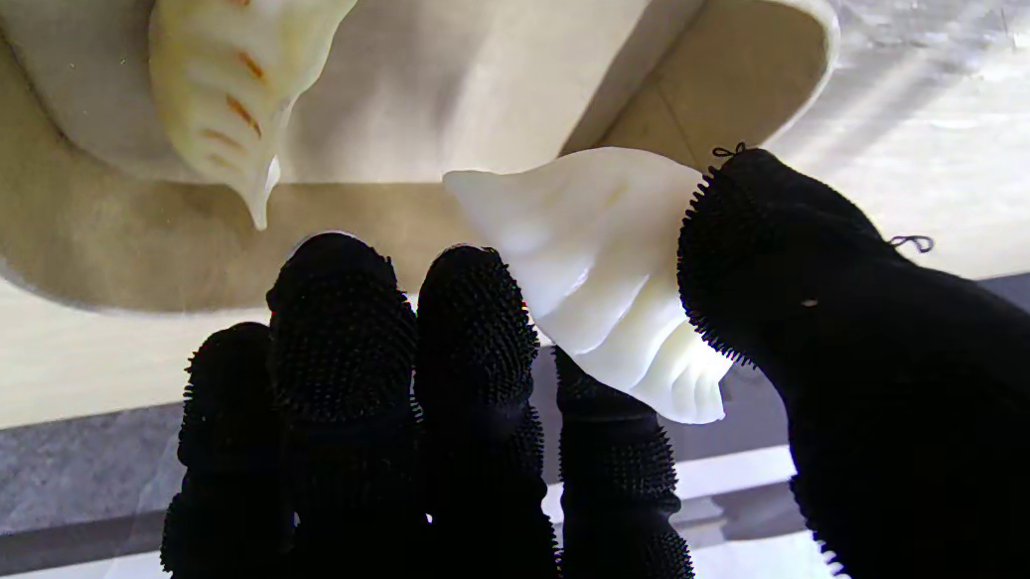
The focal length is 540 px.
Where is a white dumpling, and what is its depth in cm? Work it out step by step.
Location: (242, 26)
Edges: (150, 24), (302, 91)
Apparent size = √((302 - 150)² + (91 - 24)²) = 166 px
Physical size ≈ 3.0 cm
Distance from the camera = focal length × physical size / apparent size = 540 × 3.0 / 166 = 9.8 cm
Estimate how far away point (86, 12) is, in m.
0.105
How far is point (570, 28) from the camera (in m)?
0.139
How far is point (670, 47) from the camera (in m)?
0.149
